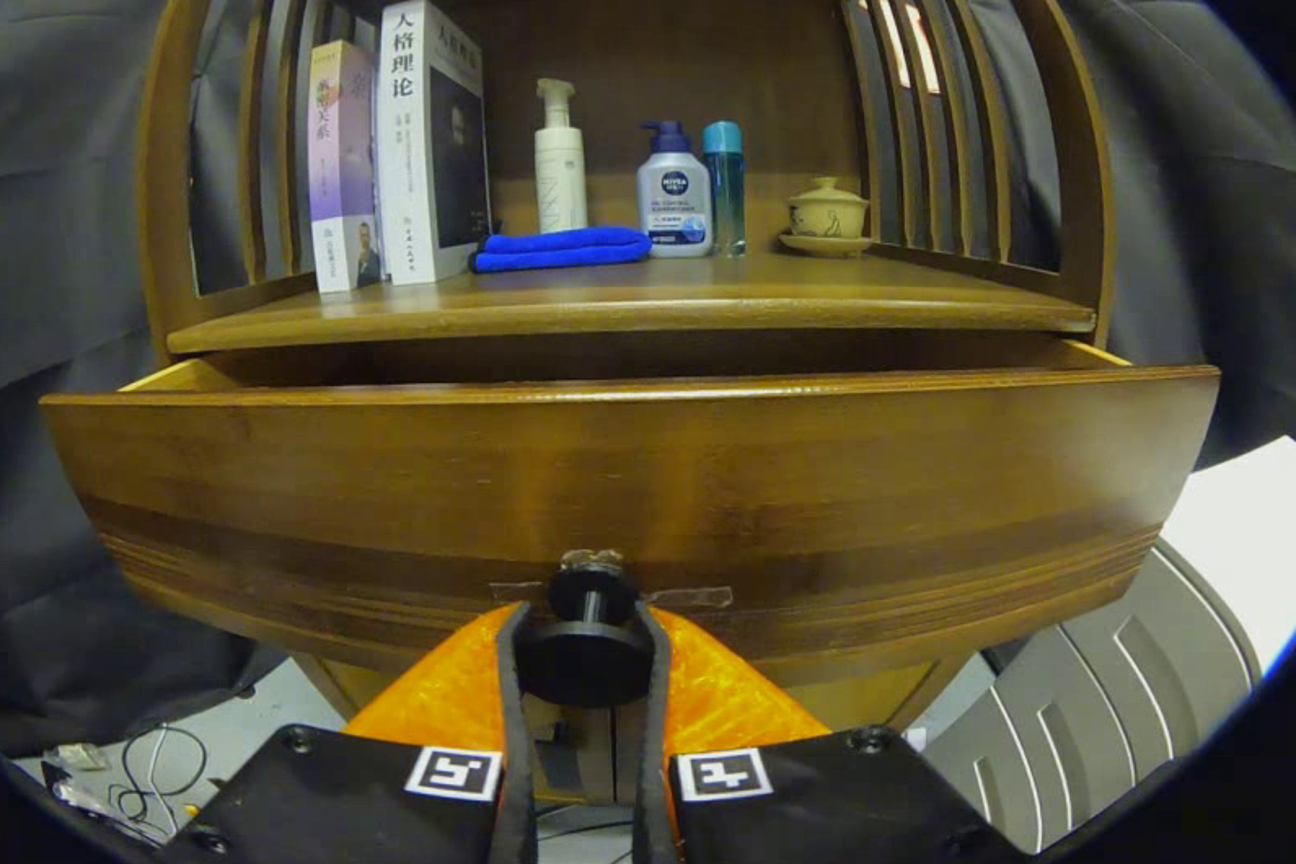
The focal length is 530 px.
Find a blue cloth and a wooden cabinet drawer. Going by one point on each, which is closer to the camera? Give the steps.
Blue cloth: pixel (592, 245), depth ≈ 39.3 cm
Wooden cabinet drawer: pixel (882, 494), depth ≈ 13.6 cm
Comparison: 13.6 < 39.3
Closer: wooden cabinet drawer
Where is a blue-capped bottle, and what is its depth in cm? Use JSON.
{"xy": [672, 171], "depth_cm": 40.0}
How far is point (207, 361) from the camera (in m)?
0.253
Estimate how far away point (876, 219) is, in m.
0.466
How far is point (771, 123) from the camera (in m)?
0.471
